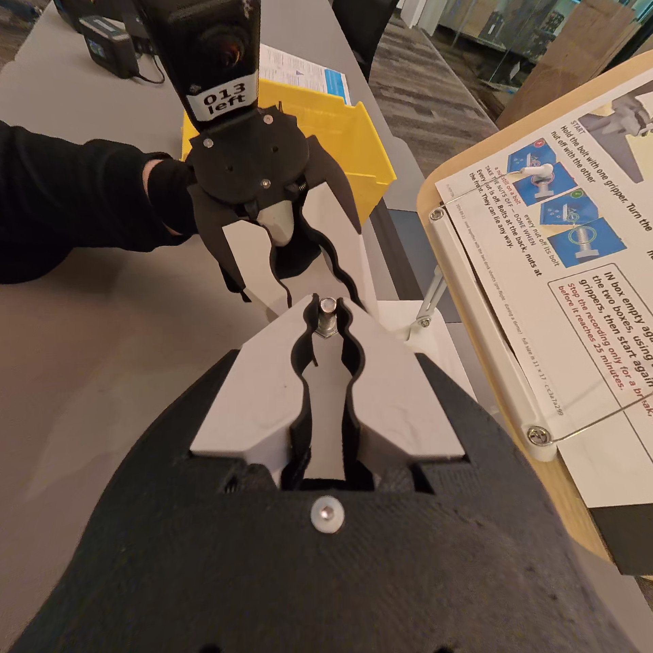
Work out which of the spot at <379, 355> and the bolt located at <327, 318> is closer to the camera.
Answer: spot at <379, 355>
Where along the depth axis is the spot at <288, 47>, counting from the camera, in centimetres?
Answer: 80.2
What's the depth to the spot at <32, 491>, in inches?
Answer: 8.8
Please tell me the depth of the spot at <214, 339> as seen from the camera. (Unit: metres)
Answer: 0.324
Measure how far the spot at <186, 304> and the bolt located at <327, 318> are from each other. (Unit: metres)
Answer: 0.259
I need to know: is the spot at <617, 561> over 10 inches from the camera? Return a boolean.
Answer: False
